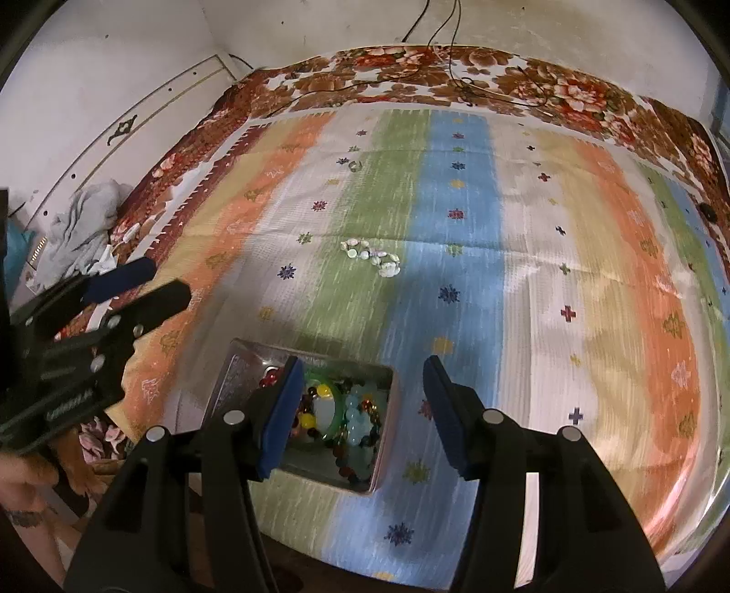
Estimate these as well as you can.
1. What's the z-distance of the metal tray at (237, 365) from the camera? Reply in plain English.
The metal tray at (237, 365) sits 22.5 centimetres from the camera.
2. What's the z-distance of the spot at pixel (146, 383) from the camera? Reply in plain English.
The spot at pixel (146, 383) sits 26.8 centimetres from the camera.
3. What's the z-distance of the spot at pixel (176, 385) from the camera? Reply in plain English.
The spot at pixel (176, 385) sits 26.2 centimetres from the camera.
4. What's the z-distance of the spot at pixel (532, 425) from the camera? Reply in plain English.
The spot at pixel (532, 425) sits 19.2 centimetres from the camera.
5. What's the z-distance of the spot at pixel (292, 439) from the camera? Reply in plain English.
The spot at pixel (292, 439) sits 22.8 centimetres from the camera.
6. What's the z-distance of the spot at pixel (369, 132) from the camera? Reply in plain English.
The spot at pixel (369, 132) sits 48.7 centimetres from the camera.
